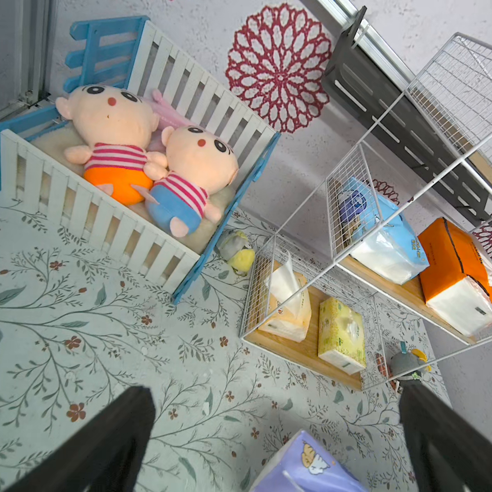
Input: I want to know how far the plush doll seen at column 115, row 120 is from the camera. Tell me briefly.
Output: About 0.391 m.
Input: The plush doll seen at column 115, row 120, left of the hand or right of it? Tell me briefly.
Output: Left, that's it.
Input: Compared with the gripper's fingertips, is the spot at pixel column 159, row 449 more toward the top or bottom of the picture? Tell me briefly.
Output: The spot at pixel column 159, row 449 is nearer the bottom of the picture than the gripper's fingertips.
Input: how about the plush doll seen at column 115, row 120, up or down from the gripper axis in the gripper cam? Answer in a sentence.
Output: Move the hand up.
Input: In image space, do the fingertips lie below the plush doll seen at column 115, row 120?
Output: Yes.
